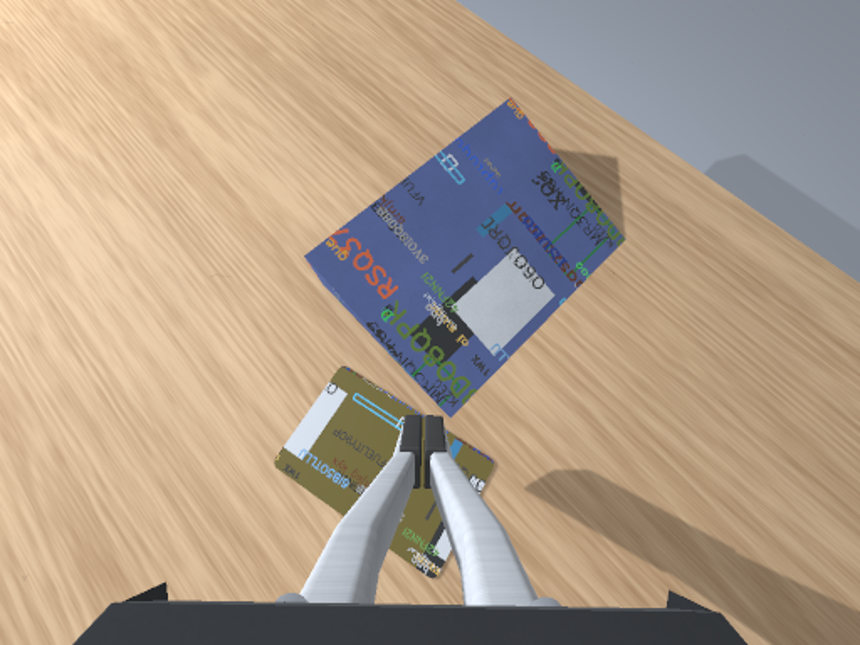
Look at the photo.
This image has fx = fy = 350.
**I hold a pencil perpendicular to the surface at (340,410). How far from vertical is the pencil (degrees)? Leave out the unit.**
0

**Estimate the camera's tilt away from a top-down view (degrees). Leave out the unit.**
18

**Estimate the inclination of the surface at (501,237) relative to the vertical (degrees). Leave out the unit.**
73

